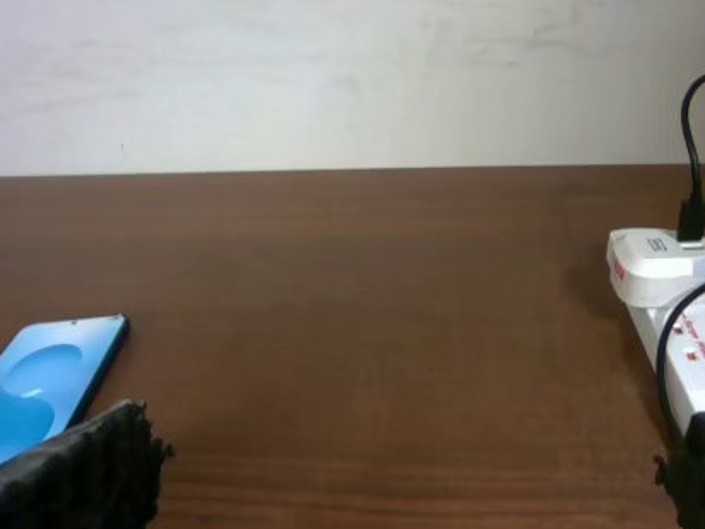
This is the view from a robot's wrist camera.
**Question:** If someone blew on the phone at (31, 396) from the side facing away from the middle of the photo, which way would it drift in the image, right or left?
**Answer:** right

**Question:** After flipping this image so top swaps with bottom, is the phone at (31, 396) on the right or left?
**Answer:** left

